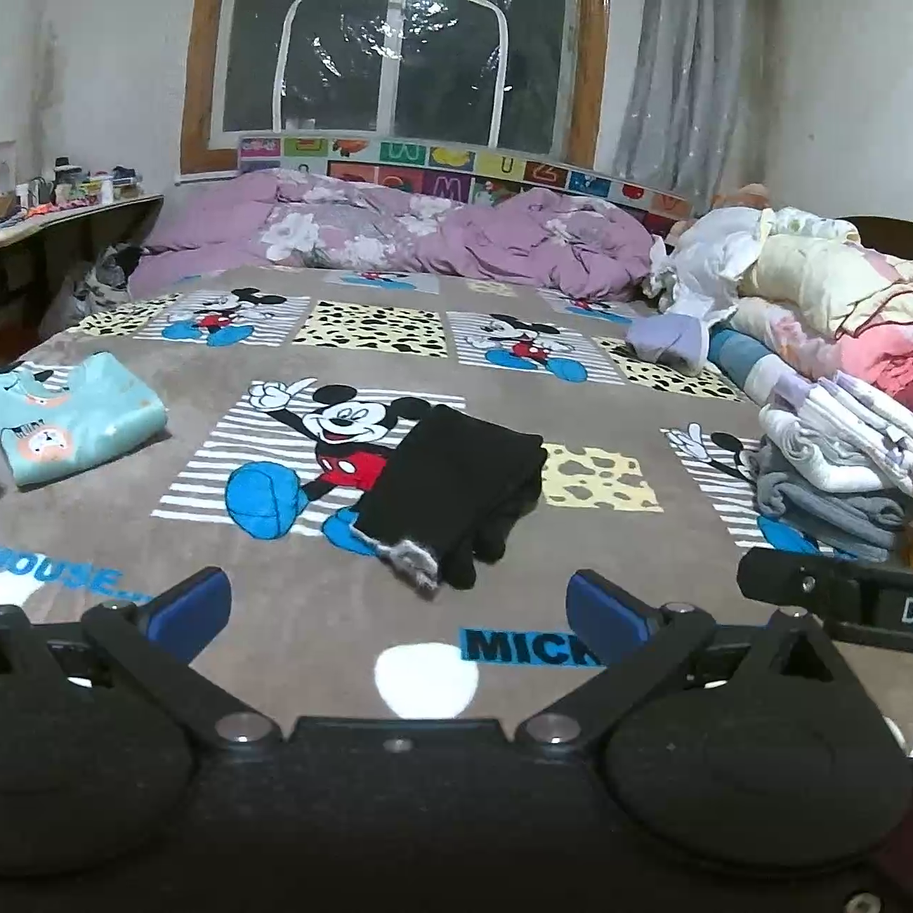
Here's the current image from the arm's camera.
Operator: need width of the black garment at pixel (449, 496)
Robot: 0.123 meters
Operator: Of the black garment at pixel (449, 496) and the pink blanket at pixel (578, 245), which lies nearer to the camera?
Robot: the black garment
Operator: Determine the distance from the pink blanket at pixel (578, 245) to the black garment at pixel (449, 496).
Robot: 1.345 meters
